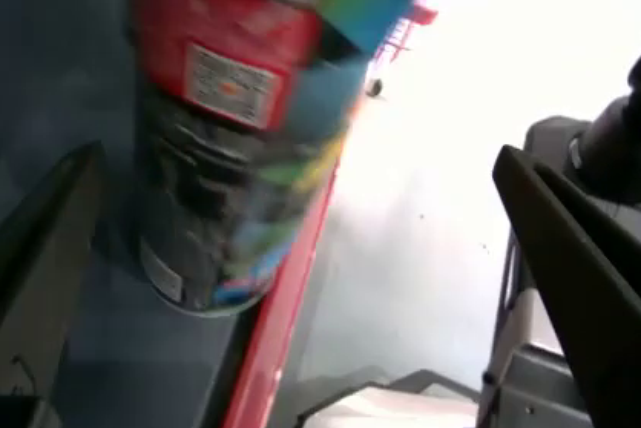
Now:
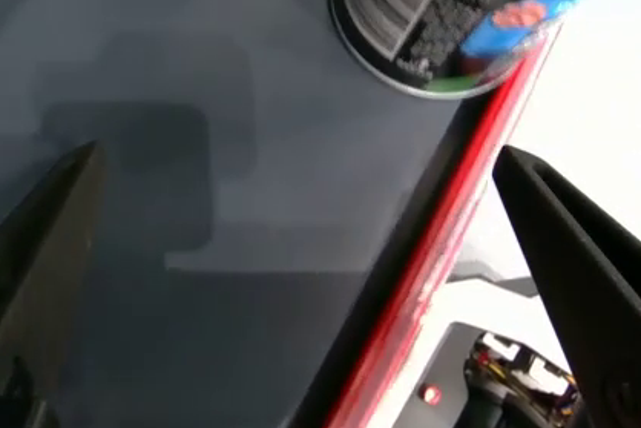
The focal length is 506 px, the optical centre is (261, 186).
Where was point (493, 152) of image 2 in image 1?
[262, 351]
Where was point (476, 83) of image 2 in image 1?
[239, 306]
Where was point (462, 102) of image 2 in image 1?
[236, 317]
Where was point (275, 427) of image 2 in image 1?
out of view
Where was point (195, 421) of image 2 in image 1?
out of view
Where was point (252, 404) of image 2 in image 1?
out of view
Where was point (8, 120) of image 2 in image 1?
out of view
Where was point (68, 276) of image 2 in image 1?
on the gripper
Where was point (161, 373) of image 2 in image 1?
out of view
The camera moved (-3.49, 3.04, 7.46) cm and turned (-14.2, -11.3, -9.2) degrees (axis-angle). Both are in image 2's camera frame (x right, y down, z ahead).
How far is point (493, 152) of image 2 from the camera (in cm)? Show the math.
In image 1: (262, 351)
Lens distortion: small
Corrected for the turn = (262, 351) rotated by (14.2, 11.3, 9.2) degrees = (345, 228)
Parallax in x = 345 - 493 = -148 px
Pixels from centre = 345 - 261 = 84 px
Depth = (focal length · move right - pixels from centre · move ahead) / parallax = (506 · (-3.49) - 84 · 7.46) / (-148) = (-1765.94 - 626.64) / (-148) = -2392.58 / (-148) = 16.2 cm
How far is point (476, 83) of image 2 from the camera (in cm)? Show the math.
In image 1: (239, 306)
Lens distortion: small
Corrected for the turn = (239, 306) rotated by (14.2, 11.3, 9.2) degrees = (330, 182)
Parallax in x = 330 - 476 = -146 px
Pixels from centre = 330 - 261 = 69 px
Depth = (focal length · move right - pixels from centre · move ahead) / parallax = (506 · (-3.49) - 69 · 7.46) / (-146) = (-1765.94 - 514.74) / (-146) = -2280.68 / (-146) = 15.6 cm
